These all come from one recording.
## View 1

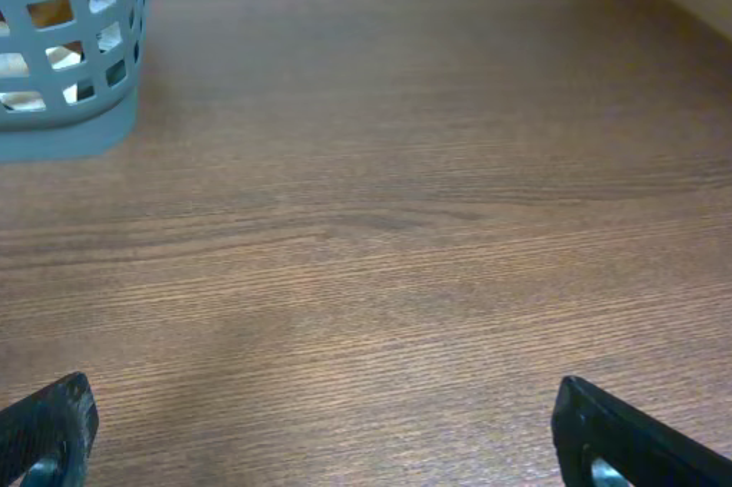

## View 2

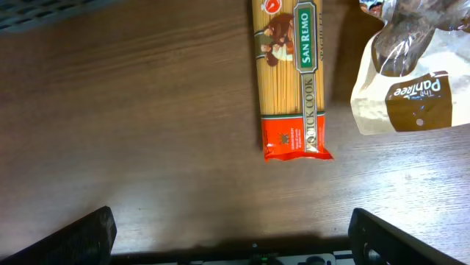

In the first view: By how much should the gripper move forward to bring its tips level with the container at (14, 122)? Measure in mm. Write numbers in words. One hundred eighty-nine millimetres.
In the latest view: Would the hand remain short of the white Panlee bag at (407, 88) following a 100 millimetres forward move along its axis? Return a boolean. True
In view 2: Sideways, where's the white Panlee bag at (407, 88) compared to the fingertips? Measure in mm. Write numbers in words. Right: two hundred four millimetres.
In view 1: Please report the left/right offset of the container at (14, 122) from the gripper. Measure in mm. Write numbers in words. Left: one hundred seventy-seven millimetres.
